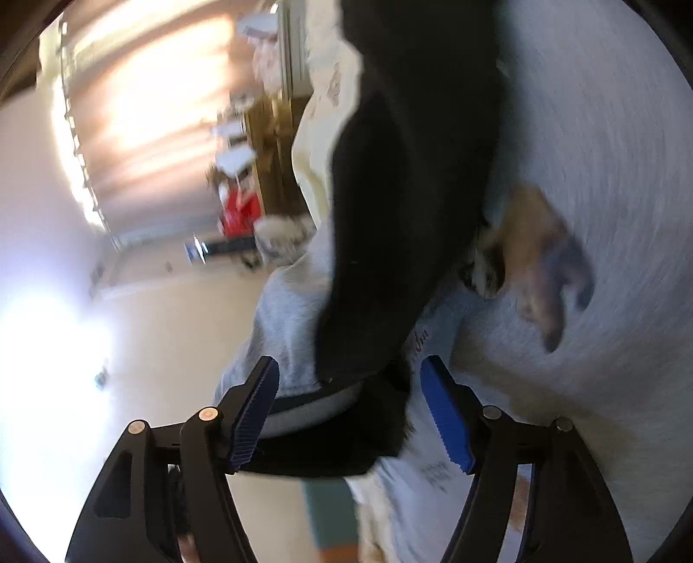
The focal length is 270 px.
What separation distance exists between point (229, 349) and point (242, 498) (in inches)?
26.26

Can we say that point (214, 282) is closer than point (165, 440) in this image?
No

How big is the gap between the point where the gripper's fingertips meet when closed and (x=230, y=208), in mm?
1076

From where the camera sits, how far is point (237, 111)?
109.7 centimetres

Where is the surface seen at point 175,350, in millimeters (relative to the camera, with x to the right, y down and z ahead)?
(-849, 312, 1093)

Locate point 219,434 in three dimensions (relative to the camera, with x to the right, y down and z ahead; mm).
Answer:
(-39, 46, 66)

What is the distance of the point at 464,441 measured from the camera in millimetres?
65

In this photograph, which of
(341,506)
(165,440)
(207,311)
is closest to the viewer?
(165,440)

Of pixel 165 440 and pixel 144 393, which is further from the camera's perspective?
pixel 144 393

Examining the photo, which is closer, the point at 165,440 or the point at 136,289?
the point at 165,440

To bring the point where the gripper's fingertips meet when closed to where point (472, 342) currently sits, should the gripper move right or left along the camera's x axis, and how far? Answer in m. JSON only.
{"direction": "right", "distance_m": 0.058}

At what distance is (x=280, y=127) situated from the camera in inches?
39.91

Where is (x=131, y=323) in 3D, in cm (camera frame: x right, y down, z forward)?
(-128.4, 21.5, 118.9)

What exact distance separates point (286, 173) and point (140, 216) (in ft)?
3.750

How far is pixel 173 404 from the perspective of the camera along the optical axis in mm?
894

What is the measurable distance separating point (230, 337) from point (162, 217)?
1024 millimetres

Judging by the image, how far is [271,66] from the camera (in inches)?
30.50

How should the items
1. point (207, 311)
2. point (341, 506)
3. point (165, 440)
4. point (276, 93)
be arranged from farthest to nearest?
point (207, 311)
point (276, 93)
point (341, 506)
point (165, 440)

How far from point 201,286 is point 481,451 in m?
1.597

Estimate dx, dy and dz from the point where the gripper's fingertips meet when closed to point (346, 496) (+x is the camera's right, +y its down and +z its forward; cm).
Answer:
(-0.1, 57.2, 46.8)

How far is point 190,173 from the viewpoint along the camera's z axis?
127.0 centimetres

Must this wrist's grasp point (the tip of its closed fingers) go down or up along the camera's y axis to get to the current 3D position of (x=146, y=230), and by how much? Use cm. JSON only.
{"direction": "up", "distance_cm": 44.2}

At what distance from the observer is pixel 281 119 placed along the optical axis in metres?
0.978

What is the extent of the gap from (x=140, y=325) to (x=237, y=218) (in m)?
0.920

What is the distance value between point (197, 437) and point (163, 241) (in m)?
2.005

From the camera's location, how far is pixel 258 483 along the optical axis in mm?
746

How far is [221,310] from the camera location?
126.5 cm
